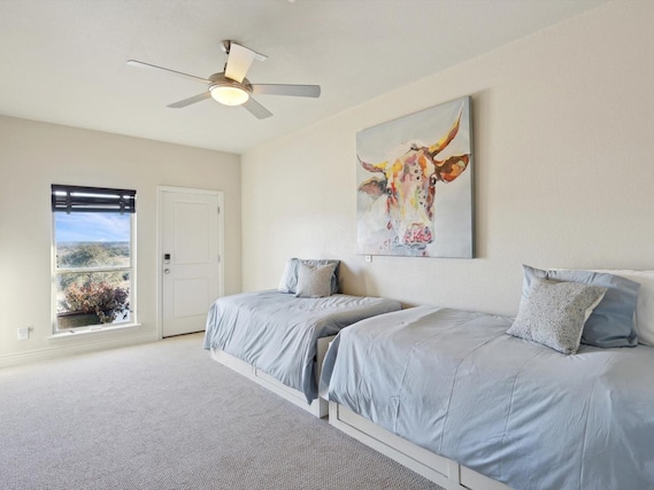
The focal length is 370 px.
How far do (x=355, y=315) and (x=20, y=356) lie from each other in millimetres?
3671

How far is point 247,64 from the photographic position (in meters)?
2.33

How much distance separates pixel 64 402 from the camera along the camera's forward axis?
2969mm

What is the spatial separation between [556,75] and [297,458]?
2886mm

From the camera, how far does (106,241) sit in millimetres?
4580

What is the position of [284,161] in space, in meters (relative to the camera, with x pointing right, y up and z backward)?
(-0.54, 1.07, -4.74)

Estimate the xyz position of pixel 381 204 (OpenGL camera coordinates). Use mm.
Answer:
(503, 374, -3459)

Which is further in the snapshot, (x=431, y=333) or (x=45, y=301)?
(x=45, y=301)

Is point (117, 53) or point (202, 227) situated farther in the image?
point (202, 227)

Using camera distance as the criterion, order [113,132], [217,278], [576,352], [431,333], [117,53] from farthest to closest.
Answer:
[217,278] → [113,132] → [117,53] → [431,333] → [576,352]

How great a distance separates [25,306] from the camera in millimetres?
4033

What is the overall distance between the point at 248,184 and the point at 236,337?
8.75ft

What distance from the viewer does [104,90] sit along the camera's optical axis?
129 inches

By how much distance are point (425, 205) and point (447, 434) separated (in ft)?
5.95

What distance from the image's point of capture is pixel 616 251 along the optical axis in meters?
2.17

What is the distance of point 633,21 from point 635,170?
33.1 inches

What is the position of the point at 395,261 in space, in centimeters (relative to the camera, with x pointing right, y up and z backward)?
(64, -15, -342)

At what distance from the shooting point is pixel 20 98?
3.43m

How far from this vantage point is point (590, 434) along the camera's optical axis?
4.52 ft

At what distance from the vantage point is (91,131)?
14.4 feet

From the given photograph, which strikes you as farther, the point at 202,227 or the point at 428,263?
the point at 202,227

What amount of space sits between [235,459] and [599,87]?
309 cm

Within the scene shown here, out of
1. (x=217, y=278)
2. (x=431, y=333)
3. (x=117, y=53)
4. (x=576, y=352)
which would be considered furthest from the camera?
(x=217, y=278)
